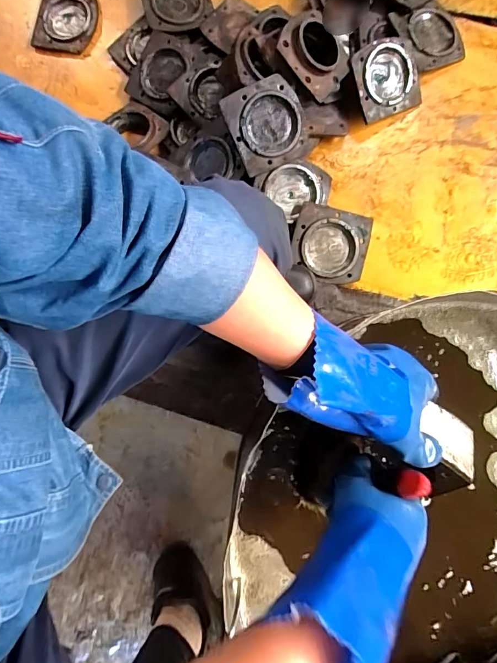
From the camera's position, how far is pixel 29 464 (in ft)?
0.956

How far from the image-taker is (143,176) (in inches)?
9.97

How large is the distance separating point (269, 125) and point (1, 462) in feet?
2.509

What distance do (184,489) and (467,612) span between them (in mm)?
487

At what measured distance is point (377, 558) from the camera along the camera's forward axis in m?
0.326

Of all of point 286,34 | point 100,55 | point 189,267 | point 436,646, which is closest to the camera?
point 189,267

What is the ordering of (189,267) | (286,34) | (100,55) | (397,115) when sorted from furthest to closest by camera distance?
(100,55) → (397,115) → (286,34) → (189,267)

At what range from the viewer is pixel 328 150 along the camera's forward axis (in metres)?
0.922

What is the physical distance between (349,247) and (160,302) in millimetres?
642

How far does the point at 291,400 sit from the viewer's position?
1.099ft

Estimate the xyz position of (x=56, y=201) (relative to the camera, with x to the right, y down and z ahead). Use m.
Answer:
(-0.101, -0.069, 0.206)

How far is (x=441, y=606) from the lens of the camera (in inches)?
20.44

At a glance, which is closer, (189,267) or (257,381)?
(189,267)

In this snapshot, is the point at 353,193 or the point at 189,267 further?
the point at 353,193

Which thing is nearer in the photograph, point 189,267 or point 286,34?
point 189,267

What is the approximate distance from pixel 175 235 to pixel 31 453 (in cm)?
18.1

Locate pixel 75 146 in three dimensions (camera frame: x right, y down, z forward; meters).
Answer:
(-0.097, -0.105, 0.218)

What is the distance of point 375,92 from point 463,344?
66.4cm

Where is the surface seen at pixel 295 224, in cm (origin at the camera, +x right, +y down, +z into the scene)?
(9.8, -23.0, 83.7)

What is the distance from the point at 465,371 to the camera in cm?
52.6

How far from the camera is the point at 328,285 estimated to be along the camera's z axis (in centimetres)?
85.0

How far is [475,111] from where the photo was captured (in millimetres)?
917

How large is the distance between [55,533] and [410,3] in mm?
1270
